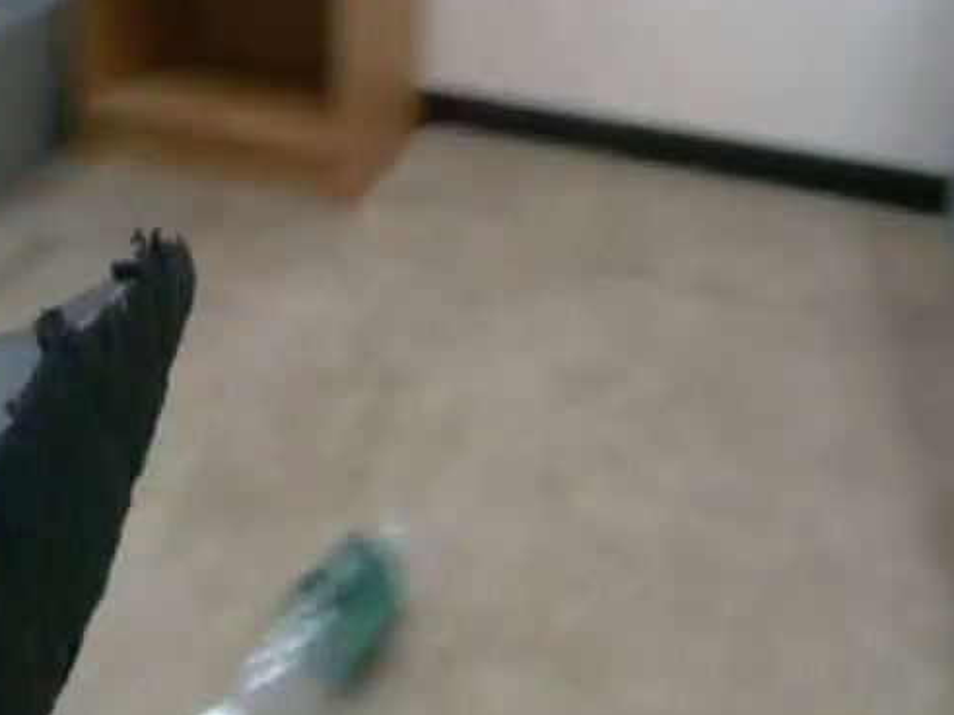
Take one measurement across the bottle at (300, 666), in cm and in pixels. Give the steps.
Actual size: about 6.2 cm
Edges: (263, 638), (341, 697)
Size in pixels = sqrt((341 - 263)^2 + (697 - 638)^2) = 98 px
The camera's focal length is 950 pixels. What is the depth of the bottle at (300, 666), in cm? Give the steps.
Depth = focal length * actual size / size in pixels = 950 * 6.2 / 98 = 60.1 cm
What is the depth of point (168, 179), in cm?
126.0
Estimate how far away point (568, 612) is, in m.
0.705
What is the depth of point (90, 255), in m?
1.079
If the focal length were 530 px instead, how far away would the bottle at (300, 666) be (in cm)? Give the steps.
Depth = focal length * actual size / size in pixels = 530 * 6.2 / 98 = 33.5 cm
